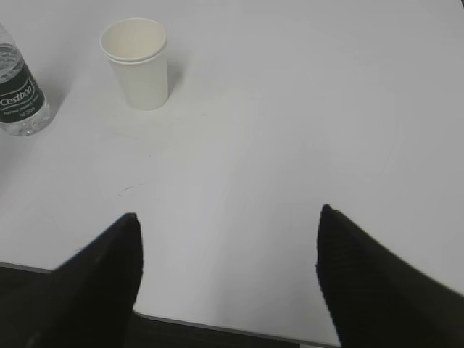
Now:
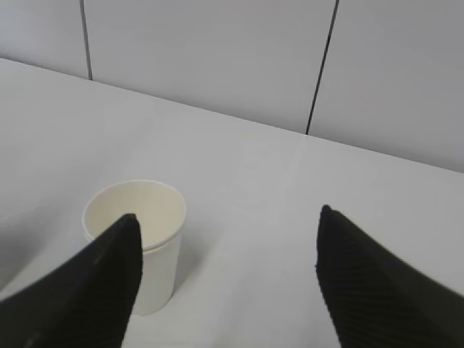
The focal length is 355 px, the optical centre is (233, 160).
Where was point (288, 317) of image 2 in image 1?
[245, 95]
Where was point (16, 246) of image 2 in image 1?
[51, 85]
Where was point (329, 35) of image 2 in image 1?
out of view
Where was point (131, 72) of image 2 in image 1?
out of view
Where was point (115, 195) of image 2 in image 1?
[116, 30]
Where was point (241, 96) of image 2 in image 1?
out of view
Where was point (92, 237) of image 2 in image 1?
[114, 56]
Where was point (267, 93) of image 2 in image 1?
out of view
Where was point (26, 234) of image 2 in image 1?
[53, 77]
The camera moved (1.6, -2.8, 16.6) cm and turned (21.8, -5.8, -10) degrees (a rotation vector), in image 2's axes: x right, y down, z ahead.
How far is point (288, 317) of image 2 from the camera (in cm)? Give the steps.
Same point in image 1: (245, 95)
Lens distortion: small
Corrected for the turn = (245, 95) rotated by (-21.8, 5.8, 10) degrees = (281, 238)
Shift in y = 238 - 317 = -79 px
Pixels from centre = 238 - 160 = 78 px
Depth = (focal length · move down - pixels from centre · move ahead) / shift = (355 · (-2.8) - 78 · 16.6) / (-79) = (-994 - 1294.8) / (-79) = -2288.8 / (-79) = 29.0 cm
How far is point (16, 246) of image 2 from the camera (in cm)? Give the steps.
Same point in image 1: (51, 85)
Lens distortion: small
Corrected for the turn = (51, 85) rotated by (-21.8, 5.8, 10) degrees = (101, 196)
Shift in x = 101 - 16 = 85 px
Pixels from centre = 101 - 233 = -132 px
Depth = (focal length · move right - pixels from centre · move ahead) / shift = (355 · 1.6 - (-132) · 16.6) / 85 = (568 - (-2191.2)) / 85 = 2759.2 / 85 = 32.5 cm
